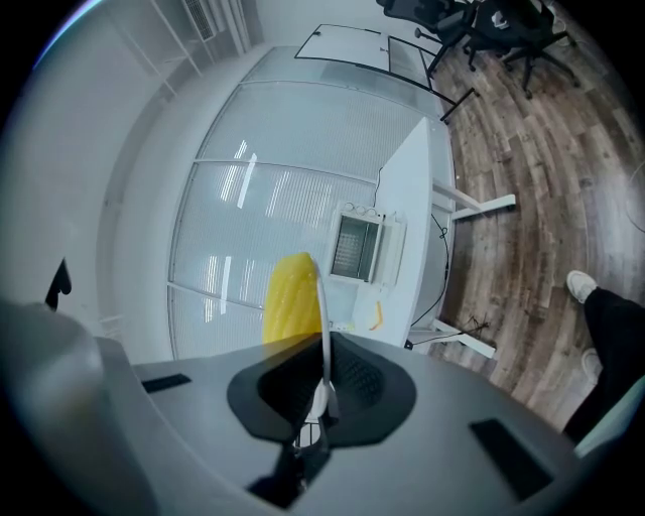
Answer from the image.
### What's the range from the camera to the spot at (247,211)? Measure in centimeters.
about 105.1 centimeters

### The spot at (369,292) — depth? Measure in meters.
about 0.856 meters

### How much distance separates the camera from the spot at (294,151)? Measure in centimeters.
about 105.8 centimeters

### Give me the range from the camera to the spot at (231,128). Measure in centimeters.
about 104.4 centimeters

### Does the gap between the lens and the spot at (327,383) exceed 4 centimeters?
yes

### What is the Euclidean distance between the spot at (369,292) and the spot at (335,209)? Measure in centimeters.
about 62.7 centimeters

